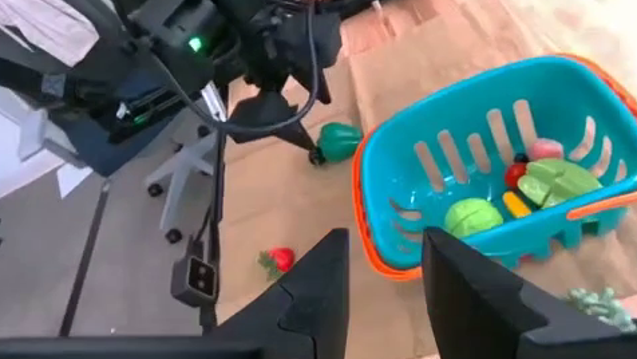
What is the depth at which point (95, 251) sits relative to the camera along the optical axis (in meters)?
2.331

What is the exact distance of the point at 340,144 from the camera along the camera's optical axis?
54.6cm

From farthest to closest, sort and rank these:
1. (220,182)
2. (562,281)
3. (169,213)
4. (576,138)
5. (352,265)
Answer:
(169,213) > (220,182) > (352,265) > (576,138) > (562,281)

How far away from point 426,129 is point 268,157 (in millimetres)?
285

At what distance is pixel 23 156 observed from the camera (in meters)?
1.592

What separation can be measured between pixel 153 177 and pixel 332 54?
2.149 m

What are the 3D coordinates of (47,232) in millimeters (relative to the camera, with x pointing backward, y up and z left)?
(-2698, -311, 1599)

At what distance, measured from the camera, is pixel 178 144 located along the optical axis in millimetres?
2304

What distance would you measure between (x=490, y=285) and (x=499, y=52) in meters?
0.540

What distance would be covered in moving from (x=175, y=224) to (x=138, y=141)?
1.890 feet

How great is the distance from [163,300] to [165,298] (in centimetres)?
1.2

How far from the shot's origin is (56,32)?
68.63 inches

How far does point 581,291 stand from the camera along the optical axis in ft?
1.033

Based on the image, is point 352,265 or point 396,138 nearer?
point 396,138

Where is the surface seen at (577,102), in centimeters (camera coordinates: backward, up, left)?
(-37.6, 7.0, -23.5)

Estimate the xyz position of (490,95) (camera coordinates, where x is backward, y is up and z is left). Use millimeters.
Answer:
(-405, 80, -165)

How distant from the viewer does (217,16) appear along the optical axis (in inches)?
13.97

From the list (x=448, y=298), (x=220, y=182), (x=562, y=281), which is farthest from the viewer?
(x=220, y=182)

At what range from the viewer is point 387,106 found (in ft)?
1.915

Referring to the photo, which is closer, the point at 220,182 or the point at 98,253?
the point at 220,182

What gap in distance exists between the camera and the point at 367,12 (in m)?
0.748

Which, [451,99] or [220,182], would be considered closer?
[451,99]

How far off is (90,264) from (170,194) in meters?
0.577
